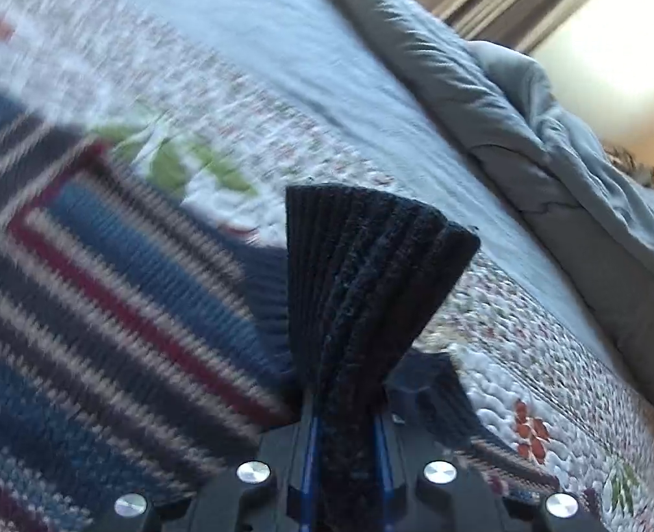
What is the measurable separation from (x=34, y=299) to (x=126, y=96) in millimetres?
197

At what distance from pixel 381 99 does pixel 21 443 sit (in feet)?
2.000

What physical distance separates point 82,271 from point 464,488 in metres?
0.175

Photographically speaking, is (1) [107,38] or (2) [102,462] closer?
(2) [102,462]

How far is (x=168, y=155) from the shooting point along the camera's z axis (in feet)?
0.841

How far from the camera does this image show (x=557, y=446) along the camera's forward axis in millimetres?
314

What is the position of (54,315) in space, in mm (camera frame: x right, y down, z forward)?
(-117, 18, 141)

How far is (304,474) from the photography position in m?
0.079

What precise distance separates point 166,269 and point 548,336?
0.425 metres

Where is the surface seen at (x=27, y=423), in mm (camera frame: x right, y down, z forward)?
(-115, 56, 110)

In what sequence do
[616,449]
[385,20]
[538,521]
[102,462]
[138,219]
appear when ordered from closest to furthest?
[538,521] < [102,462] < [138,219] < [616,449] < [385,20]

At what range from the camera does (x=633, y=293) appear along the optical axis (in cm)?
53.9

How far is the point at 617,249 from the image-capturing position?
1.803 feet

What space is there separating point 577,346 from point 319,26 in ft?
2.231

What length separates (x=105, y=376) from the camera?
14.2 centimetres

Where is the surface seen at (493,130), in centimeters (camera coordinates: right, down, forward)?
(28.7, -24.3, 62.9)

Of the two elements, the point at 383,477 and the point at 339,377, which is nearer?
the point at 383,477

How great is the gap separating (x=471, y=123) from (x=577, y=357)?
0.435 meters

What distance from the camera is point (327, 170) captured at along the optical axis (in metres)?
0.364

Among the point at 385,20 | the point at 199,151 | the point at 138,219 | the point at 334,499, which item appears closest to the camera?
the point at 334,499

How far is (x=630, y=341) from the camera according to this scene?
1.801ft

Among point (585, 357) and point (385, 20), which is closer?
point (585, 357)

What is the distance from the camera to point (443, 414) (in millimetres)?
245
